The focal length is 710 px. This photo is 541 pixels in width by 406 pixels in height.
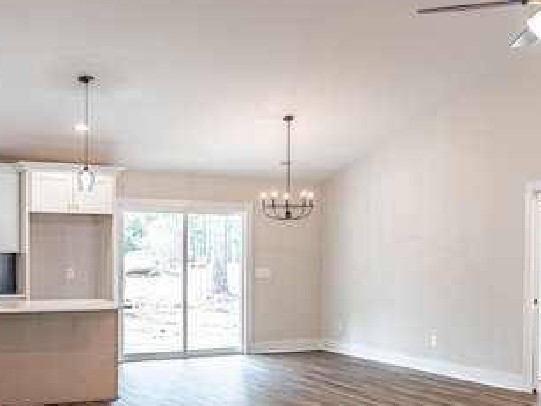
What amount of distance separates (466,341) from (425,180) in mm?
1984

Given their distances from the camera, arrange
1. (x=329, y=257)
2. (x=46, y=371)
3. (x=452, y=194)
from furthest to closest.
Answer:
1. (x=329, y=257)
2. (x=452, y=194)
3. (x=46, y=371)

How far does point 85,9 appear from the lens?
18.2ft

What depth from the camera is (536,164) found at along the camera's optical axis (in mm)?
6933

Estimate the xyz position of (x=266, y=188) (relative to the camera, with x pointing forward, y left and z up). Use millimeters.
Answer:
(10322, 49, 192)

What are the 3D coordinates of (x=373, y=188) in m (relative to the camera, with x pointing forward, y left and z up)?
(9.35, -1.37, 0.18)

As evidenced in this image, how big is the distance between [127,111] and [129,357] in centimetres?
346

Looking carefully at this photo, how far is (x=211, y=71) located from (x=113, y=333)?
2667 mm

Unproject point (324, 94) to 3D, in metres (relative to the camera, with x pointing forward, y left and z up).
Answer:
(7.48, -0.57, 1.13)

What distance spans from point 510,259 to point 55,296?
5.51 meters

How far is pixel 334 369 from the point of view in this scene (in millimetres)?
8458

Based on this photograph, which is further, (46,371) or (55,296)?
(55,296)

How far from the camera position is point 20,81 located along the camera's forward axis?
670 cm

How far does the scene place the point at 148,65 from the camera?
6548mm

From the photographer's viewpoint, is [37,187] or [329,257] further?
[329,257]

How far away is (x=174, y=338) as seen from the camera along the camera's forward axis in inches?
380

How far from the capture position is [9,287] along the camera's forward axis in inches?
345

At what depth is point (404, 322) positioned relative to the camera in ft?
28.4

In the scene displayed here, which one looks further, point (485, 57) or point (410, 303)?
point (410, 303)

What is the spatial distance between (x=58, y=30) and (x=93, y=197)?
336cm

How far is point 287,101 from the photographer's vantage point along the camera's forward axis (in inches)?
298

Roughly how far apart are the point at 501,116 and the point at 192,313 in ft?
16.1

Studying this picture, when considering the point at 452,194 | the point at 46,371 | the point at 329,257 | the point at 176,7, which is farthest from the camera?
the point at 329,257
